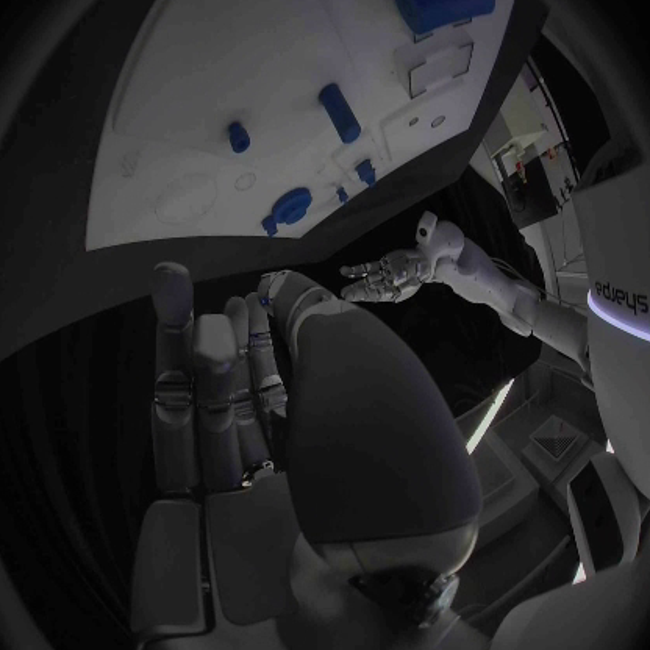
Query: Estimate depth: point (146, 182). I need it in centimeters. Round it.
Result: Measured from the camera, point (146, 182) is 10 cm away.
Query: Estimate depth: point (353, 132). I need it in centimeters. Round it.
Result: Measured from the camera, point (353, 132) is 12 cm away.
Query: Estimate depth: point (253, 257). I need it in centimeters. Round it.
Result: Measured from the camera, point (253, 257) is 39 cm away.
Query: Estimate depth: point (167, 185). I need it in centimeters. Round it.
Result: Measured from the camera, point (167, 185) is 12 cm away.
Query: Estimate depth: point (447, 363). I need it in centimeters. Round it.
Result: Measured from the camera, point (447, 363) is 107 cm away.
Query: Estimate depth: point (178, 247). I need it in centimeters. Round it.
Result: Measured from the camera, point (178, 247) is 21 cm away.
